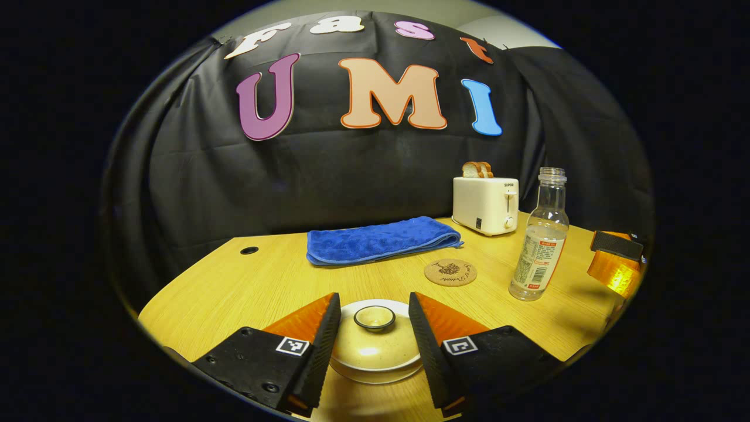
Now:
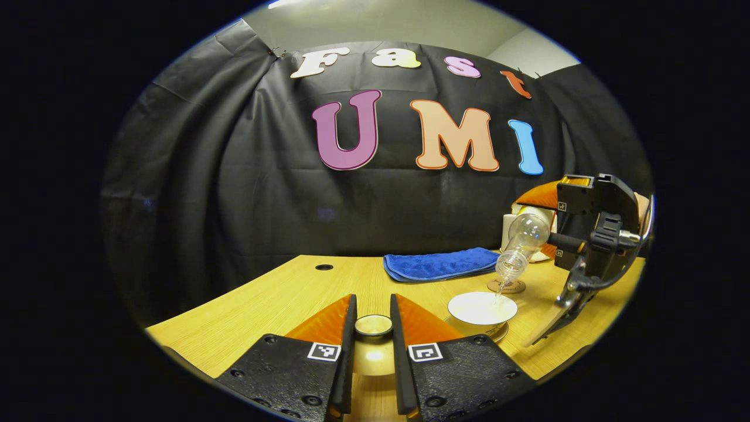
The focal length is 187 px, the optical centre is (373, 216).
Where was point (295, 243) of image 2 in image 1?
[227, 226]
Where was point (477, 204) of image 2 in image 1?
[420, 167]
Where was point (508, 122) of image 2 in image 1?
[461, 81]
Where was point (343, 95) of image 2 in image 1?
[268, 65]
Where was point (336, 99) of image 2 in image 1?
[259, 70]
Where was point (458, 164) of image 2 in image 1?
[394, 121]
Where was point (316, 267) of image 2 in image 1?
[242, 251]
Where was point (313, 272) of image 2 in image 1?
[236, 258]
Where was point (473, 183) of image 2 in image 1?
[415, 142]
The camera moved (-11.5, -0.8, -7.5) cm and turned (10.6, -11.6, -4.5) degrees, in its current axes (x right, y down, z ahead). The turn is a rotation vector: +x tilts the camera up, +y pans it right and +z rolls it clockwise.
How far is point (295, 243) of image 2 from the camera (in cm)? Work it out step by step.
Match in image 1: (227, 226)
Lens distortion: too large to triangulate
Estimated depth: about 67.7 cm
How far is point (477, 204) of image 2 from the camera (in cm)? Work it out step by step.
Match in image 1: (420, 167)
Lens distortion: too large to triangulate
Estimated depth: about 62.7 cm
